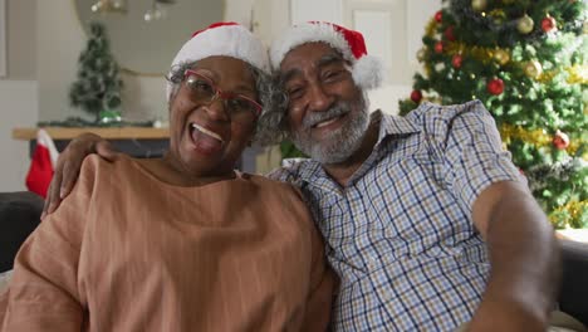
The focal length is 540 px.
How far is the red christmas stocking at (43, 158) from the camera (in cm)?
311.3
